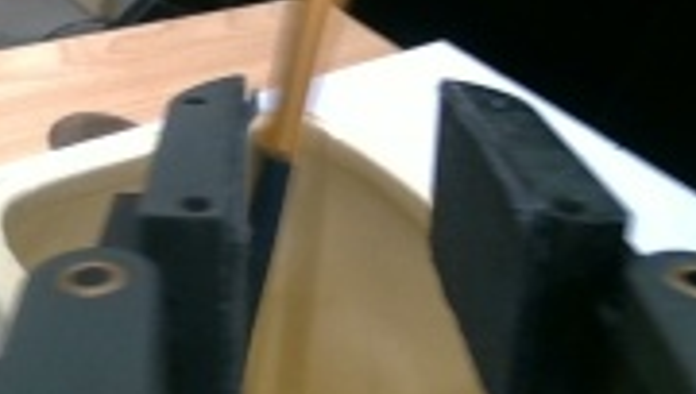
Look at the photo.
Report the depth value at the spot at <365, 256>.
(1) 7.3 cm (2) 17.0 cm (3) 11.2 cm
2
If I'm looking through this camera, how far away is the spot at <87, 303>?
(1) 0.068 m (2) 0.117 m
1
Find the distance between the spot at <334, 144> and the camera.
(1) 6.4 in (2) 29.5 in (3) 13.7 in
1
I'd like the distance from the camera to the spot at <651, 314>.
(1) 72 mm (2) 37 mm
1
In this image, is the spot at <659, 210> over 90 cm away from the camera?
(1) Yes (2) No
2
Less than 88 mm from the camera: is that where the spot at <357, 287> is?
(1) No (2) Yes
1
